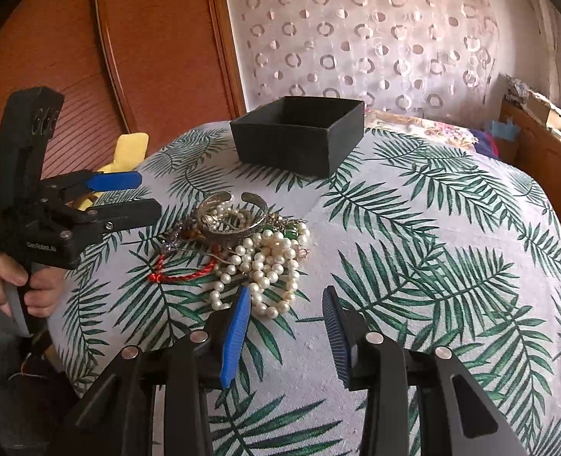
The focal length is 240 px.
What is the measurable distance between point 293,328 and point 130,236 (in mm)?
206

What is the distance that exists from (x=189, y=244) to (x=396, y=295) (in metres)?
0.172

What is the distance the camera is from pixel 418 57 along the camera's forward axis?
1270 millimetres

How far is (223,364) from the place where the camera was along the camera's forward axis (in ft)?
0.213

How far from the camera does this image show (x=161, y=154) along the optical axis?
15.50 inches

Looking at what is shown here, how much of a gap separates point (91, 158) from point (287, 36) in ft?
6.183

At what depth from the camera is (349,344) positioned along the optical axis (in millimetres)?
76

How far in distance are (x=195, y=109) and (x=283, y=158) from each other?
1073 mm

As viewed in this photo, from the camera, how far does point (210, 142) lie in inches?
14.95

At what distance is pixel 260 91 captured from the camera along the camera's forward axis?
2083 millimetres

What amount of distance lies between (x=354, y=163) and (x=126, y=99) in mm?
938

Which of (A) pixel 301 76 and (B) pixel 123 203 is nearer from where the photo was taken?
(B) pixel 123 203

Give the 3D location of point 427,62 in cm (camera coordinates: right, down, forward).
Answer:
(117.3, -135.2, 126.2)

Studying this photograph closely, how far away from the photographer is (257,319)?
0.140m

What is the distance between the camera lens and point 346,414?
9.0 centimetres

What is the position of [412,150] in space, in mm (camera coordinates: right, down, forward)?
(176, -106, 269)

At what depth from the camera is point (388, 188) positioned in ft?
0.708

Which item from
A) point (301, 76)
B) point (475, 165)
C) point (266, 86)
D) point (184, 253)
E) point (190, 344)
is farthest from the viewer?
point (266, 86)

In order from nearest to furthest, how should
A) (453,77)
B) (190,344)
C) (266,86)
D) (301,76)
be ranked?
1. (190,344)
2. (453,77)
3. (301,76)
4. (266,86)

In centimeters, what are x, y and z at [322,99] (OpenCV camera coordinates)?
(5.9, -18.3, 29.6)

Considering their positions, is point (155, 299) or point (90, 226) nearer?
point (90, 226)

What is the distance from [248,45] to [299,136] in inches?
90.25
